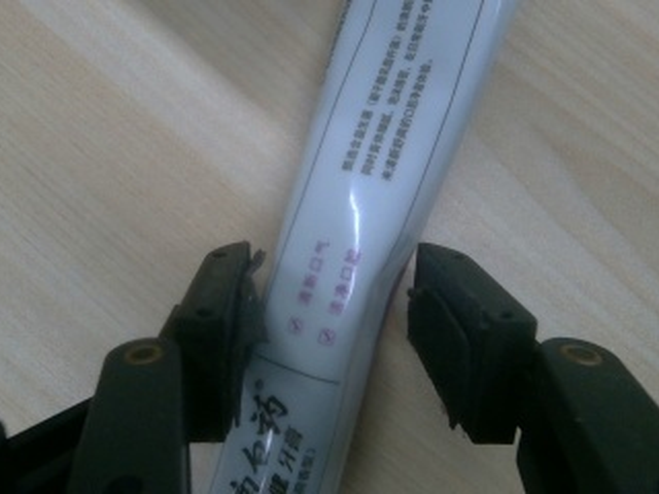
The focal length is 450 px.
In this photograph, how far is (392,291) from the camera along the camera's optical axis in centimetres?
9.8

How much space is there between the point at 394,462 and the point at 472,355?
61mm

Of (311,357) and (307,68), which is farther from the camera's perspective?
(307,68)

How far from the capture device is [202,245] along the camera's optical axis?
11.9 cm

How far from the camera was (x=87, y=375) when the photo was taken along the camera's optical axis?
11.5 cm

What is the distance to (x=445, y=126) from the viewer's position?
106 mm

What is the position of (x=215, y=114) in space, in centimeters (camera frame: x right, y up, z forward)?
(-3.1, 3.6, 12.0)

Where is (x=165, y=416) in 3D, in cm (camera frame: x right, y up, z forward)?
(-2.0, -2.1, 5.2)

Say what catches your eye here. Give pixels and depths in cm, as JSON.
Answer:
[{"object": "white toothpaste tube", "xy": [377, 163], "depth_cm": 10.4}]

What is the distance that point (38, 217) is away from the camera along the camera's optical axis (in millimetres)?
116

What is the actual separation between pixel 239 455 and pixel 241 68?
97 millimetres

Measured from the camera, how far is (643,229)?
125 millimetres

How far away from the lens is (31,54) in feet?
0.38

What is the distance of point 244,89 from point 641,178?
0.11 m

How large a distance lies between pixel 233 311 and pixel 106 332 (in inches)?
2.38

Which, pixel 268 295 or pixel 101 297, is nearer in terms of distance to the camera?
pixel 268 295

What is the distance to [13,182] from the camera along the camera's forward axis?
0.12 m

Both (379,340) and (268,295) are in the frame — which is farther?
(379,340)
